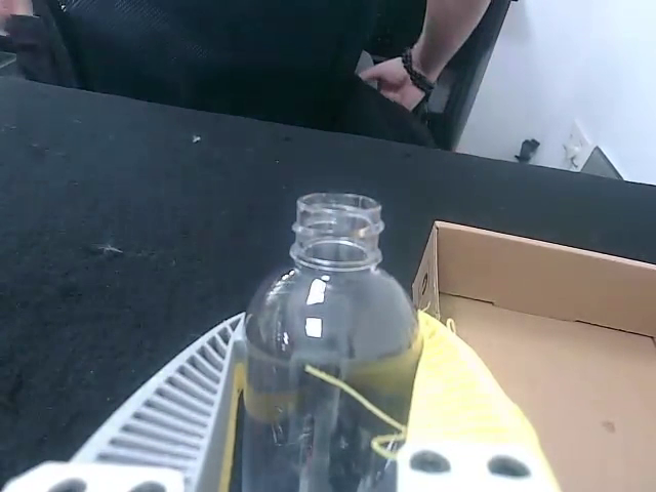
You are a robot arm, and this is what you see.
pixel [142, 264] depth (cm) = 29.8
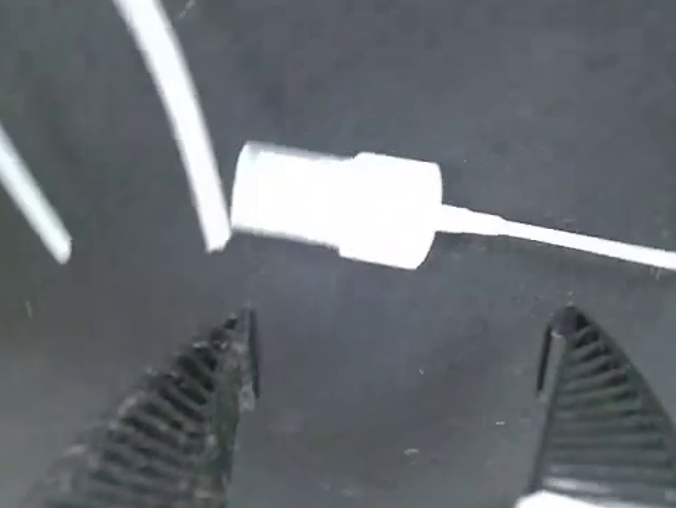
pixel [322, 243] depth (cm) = 15.1
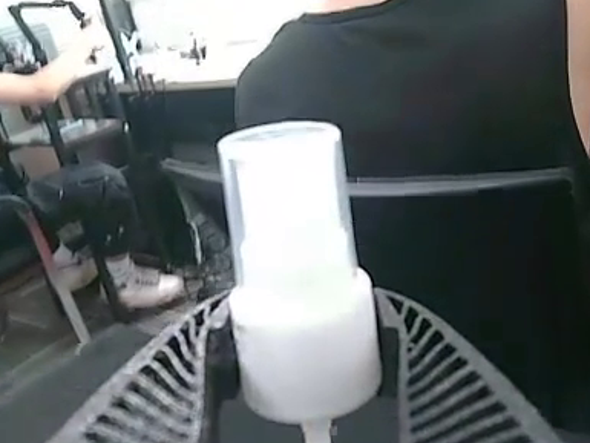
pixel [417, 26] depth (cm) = 59.0
